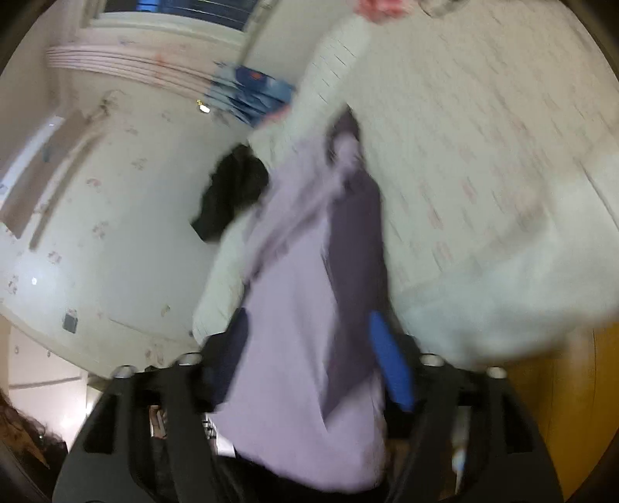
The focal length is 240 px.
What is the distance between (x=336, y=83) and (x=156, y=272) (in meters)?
1.27

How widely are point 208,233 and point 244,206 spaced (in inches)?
11.82

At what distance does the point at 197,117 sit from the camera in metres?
1.33

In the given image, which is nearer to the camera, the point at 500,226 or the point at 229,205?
the point at 500,226

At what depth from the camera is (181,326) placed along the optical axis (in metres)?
1.09

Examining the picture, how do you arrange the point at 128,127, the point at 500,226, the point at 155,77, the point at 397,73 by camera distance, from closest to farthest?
the point at 500,226 < the point at 397,73 < the point at 155,77 < the point at 128,127

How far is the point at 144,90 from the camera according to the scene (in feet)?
3.45

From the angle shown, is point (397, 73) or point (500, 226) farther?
point (397, 73)

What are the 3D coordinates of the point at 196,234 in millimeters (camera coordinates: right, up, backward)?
(-682, 98, -1320)

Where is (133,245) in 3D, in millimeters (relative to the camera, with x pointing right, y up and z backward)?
(-999, 28, -1080)

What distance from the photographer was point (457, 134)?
10.41 inches

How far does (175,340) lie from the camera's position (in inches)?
41.20

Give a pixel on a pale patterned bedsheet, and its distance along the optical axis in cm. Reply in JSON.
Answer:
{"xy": [464, 136], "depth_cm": 25.1}

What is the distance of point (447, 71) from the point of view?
0.29m

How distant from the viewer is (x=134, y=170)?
1.20m

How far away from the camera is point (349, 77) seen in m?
0.67

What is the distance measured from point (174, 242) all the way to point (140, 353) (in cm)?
66.8

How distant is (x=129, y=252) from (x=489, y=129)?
1.51 m
